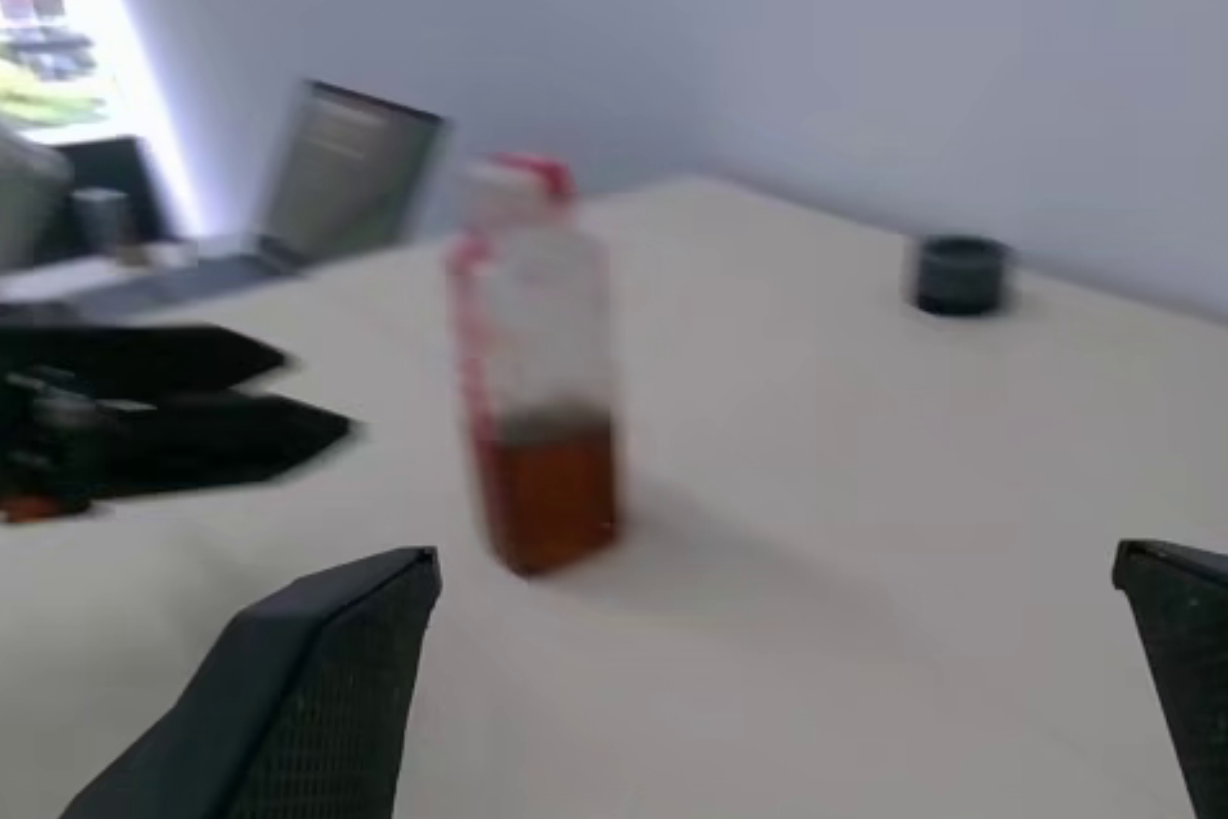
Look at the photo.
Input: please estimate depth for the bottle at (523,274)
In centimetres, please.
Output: 34.5 centimetres
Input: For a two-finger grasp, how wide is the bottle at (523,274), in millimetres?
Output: 54 millimetres
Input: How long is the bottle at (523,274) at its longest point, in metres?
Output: 0.160 metres
